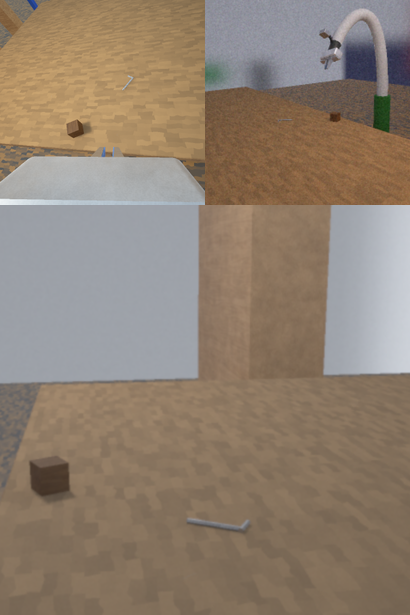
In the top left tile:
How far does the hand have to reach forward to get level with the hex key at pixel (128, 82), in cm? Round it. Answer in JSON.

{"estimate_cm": 30}

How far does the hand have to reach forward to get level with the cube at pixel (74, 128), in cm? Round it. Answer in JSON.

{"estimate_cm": 21}

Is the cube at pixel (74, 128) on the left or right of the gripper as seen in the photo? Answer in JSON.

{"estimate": "left"}

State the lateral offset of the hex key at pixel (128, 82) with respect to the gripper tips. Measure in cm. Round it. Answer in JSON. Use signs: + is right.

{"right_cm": 4}

